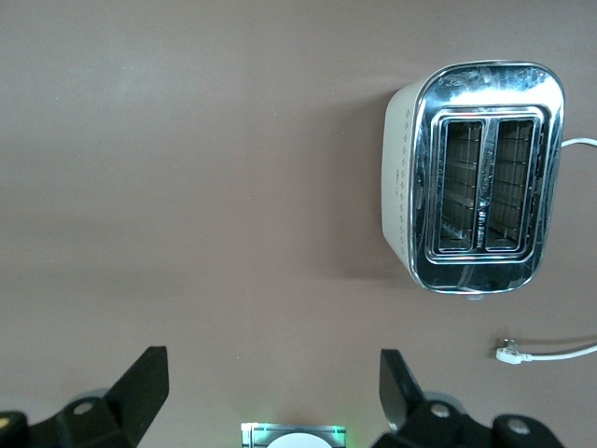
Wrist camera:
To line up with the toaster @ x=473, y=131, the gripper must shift right.
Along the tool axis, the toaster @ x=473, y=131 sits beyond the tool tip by 23.6 cm.
